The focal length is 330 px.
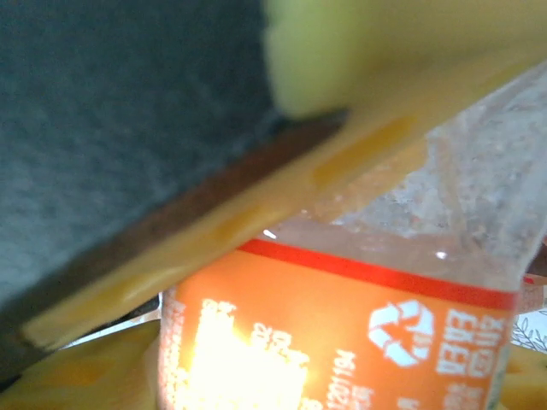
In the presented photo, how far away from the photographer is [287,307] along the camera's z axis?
0.060 m

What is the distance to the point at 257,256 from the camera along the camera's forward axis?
0.062 metres

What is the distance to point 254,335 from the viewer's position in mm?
61

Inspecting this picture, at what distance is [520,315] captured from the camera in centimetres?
23.6

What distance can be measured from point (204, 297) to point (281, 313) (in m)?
0.015

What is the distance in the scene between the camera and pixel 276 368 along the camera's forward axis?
6.0 cm

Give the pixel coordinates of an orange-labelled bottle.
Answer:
[342, 341]

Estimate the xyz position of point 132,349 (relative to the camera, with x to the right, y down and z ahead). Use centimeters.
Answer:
(-3.2, 3.2, 7.3)

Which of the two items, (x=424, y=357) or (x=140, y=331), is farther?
(x=140, y=331)

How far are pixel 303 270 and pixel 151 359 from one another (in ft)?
0.132

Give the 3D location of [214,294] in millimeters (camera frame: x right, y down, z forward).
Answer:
(-11, 17, 63)

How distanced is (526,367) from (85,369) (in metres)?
0.087

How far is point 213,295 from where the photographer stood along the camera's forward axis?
0.206ft

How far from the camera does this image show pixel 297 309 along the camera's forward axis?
6.0cm

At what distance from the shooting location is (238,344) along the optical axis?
62 mm
